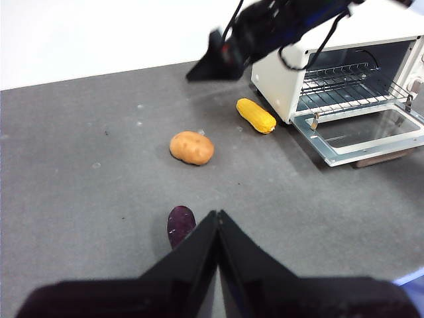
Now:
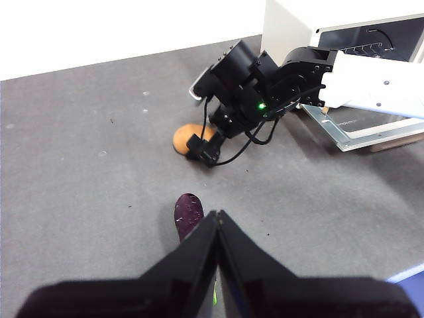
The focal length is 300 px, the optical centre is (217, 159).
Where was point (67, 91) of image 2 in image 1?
[62, 102]
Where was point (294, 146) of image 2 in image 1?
[284, 160]
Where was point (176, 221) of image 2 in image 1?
[169, 233]
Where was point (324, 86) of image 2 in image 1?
moved
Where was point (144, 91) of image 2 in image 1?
[139, 104]
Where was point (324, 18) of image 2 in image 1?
[313, 40]
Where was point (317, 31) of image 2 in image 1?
[306, 52]
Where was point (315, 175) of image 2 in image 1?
[304, 188]
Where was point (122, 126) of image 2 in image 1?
[116, 139]
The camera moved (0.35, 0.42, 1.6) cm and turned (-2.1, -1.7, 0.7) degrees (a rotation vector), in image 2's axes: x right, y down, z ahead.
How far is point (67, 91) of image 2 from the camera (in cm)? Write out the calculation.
In image 1: (62, 102)
Lens distortion: small
Without the rotation = (62, 102) rotated by (2.1, 1.7, -0.7) degrees = (71, 93)
Parallax in x = 71 - 67 = 4 px, too small to triangulate
Depth ≈ 74.0 cm
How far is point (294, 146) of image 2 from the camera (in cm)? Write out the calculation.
In image 1: (284, 160)
Lens distortion: small
Without the rotation = (284, 160) rotated by (2.1, 1.7, -0.7) degrees = (293, 148)
Parallax in y = 148 - 146 = 2 px, too small to triangulate
Depth ≈ 59.1 cm
